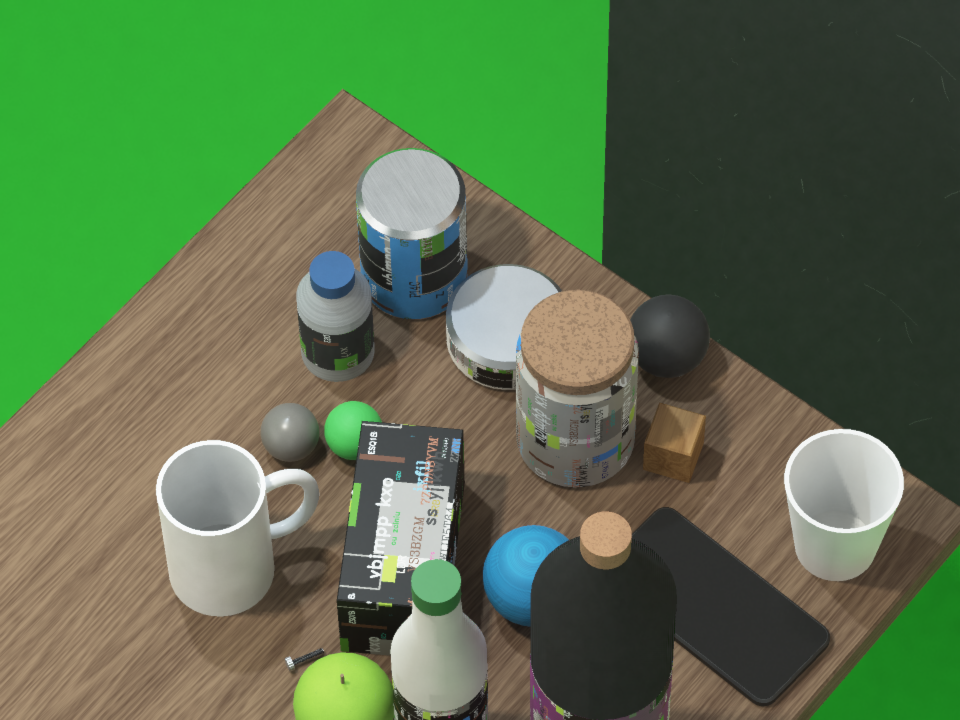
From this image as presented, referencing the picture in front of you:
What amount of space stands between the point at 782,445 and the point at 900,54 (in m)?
0.409

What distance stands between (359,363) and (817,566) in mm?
345

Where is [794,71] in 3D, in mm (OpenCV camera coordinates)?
(243, -223, 3206)

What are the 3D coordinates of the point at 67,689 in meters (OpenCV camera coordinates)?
(-0.271, 0.216, 2.724)

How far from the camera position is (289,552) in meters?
2.775

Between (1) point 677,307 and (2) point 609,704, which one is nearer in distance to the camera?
(2) point 609,704

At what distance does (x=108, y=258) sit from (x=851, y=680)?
774 mm

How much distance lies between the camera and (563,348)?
2.697m

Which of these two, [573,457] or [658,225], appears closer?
[573,457]

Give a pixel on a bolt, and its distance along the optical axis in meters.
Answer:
[301,659], 2.727 meters

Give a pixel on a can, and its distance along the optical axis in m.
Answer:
[412, 232], 2.775 m

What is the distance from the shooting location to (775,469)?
110.41 inches

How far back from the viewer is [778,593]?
108.12 inches

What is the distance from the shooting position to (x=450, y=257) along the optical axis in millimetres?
2816

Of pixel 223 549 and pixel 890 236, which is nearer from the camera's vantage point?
pixel 223 549

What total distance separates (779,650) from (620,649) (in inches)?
11.10

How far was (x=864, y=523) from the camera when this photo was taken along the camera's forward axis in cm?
277.7

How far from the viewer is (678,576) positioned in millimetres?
2754

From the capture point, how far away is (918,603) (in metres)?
3.537
